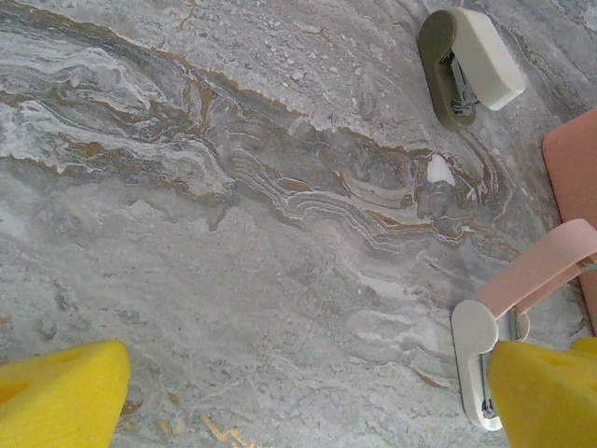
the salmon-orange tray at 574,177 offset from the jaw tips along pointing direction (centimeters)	16.4
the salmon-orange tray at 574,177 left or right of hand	right
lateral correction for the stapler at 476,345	right
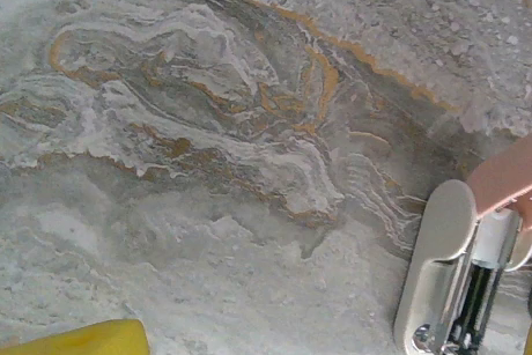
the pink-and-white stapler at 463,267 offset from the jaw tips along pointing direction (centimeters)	4.7
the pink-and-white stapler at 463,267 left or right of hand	right
